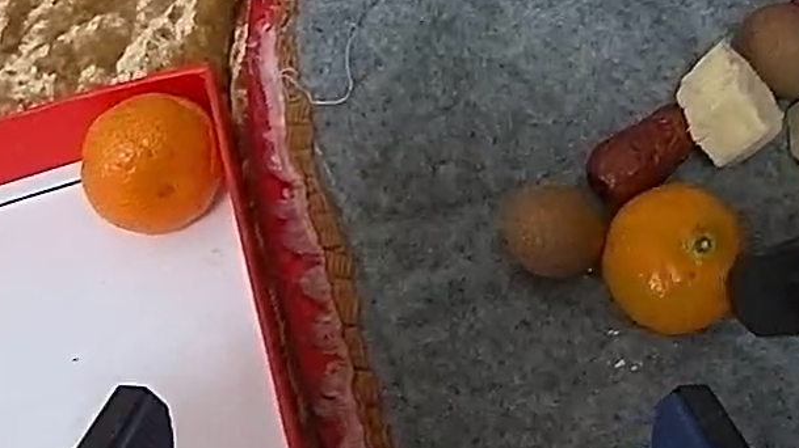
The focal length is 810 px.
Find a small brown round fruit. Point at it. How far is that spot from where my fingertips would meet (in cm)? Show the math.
Where the fingertips would meet: pixel (409, 393), depth ≈ 13.1 cm
Small brown round fruit: pixel (550, 220), depth ≈ 17.9 cm
Ahead = object depth − fingertip depth = 17.9 − 13.1 = 4.8 cm
Right of the fingertips ≈ 3.1 cm
Down from the fingertips ≈ -2.6 cm
Total distance = √(ahead² + right² + down²) = √(4.8² + 3.1² + (-2.6)²) = 6.3 cm
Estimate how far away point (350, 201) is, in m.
0.190
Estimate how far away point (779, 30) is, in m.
0.190
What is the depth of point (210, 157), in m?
0.187
